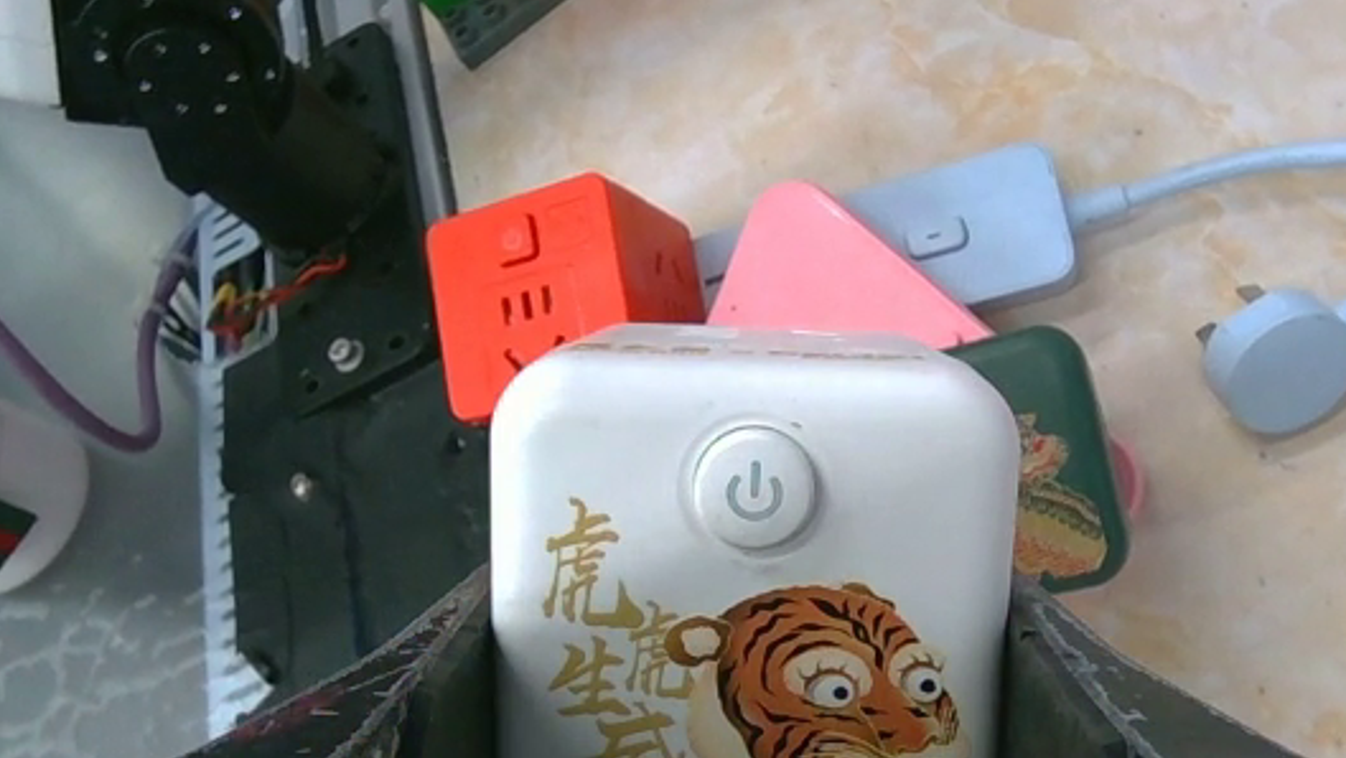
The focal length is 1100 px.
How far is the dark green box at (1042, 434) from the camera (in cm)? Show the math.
True size: about 5.5 cm
Endpoints: (1012, 335), (1089, 586)
Size in the image = sqrt((1089 - 1012)^2 + (586 - 335)^2) = 263 px
Depth = focal length * true size / size in the image = 1100 * 5.5 / 263 = 23.0 cm
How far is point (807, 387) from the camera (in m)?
0.115
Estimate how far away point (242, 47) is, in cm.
36.7
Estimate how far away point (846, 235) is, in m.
0.306
